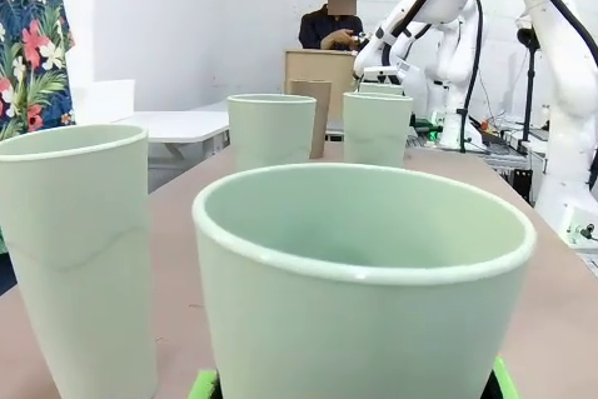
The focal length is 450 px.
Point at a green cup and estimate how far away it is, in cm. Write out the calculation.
Location: (270, 124)
Edge pixels: (230, 133), (313, 129)
Span in the image = √((313 − 230)² + (133 − 129)²) = 83 px
Physical span ≈ 8.0 cm
Distance = focal length × physical span / span in the image = 450 × 8.0 / 83 = 43.4 cm
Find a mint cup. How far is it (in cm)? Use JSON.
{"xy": [68, 184], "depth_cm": 17.8}
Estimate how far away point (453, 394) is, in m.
0.079
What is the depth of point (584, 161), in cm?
84.1
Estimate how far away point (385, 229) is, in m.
0.127
